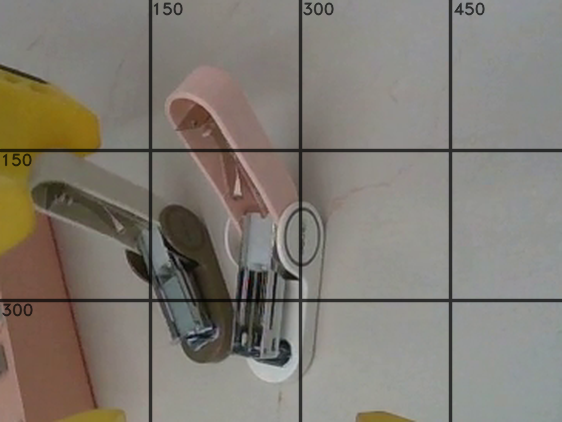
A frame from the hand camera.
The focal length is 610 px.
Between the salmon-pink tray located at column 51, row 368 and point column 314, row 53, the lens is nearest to point column 314, row 53.
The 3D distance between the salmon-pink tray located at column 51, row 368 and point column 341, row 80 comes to 19 centimetres.
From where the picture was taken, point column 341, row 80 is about 23 centimetres away.
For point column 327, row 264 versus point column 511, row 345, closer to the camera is point column 511, row 345.
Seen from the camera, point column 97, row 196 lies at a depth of 23 centimetres.
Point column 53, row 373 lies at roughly 28 centimetres from the camera.
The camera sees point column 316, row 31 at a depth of 24 centimetres.
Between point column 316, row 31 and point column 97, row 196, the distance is 11 centimetres.
